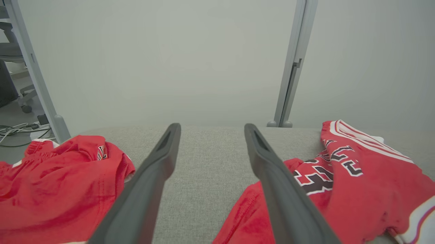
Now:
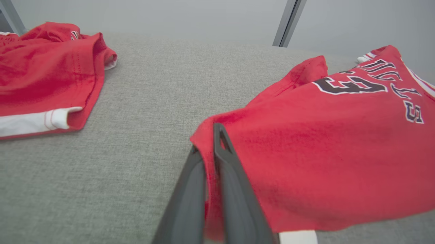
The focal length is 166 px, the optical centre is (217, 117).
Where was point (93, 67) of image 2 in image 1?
[115, 188]
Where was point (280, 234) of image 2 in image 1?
out of view
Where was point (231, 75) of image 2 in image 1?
[236, 180]
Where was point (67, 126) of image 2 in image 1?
out of view
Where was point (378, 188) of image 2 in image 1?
out of view
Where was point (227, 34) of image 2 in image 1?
[231, 111]
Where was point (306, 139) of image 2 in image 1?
out of view
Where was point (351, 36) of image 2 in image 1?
[346, 103]
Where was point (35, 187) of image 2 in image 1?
out of view
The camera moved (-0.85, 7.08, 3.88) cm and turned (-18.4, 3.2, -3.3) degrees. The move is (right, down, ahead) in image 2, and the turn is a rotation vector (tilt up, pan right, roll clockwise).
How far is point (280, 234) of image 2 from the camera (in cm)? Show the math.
In image 1: out of view, so can't triangulate
Depth: about 10.3 cm
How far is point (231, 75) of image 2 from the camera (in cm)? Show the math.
In image 1: (236, 180)
Lens distortion: small
Without the rotation = (236, 180) rotated by (18.4, -3.2, 3.3) degrees = (224, 124)
Shift in y = 124 - 75 = 49 px
Pixels from centre = 124 - 117 = 7 px
Depth = (focal length * move down - pixels from centre * move ahead) / shift = (166 * 7.08 - 7 * 3.88) / 49 = (1175.28 - 27.16) / 49 = 1148.12 / 49 = 23.4 cm
